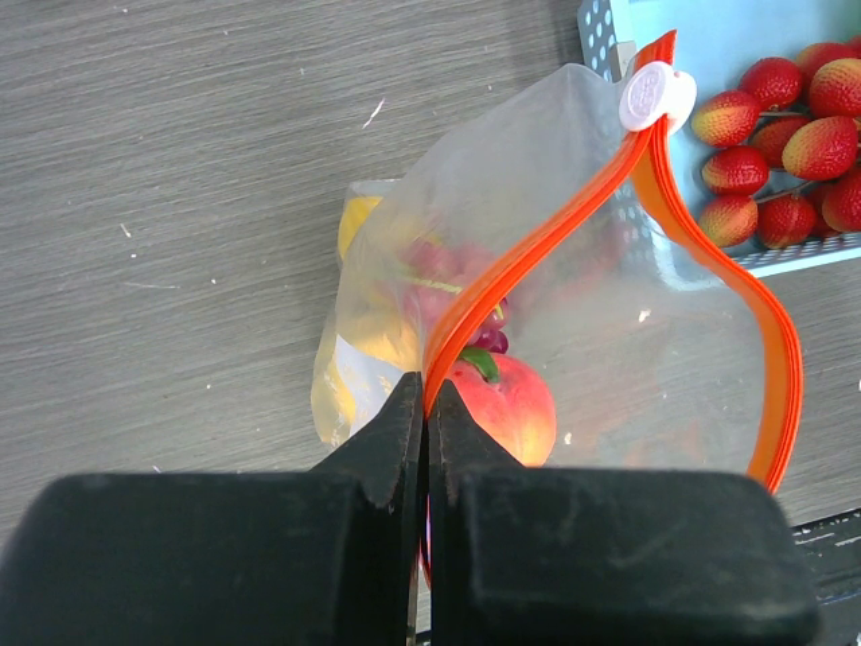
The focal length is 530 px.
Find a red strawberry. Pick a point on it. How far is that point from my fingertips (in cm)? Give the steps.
Where the fingertips would meet: pixel (422, 385), depth ≈ 14.9 cm
Red strawberry: pixel (772, 81), depth ≈ 34.6 cm
Ahead = object depth - fingertip depth = 34.6 - 14.9 = 19.7 cm
Right of the fingertips ≈ 22.9 cm
Down from the fingertips ≈ -17.9 cm
Total distance = sqrt(ahead^2 + right^2 + down^2) = sqrt(19.7^2 + 22.9^2 + (-17.9)^2) = 35.1 cm
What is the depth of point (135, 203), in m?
0.354
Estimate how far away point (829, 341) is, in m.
0.400
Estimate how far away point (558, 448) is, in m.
0.389
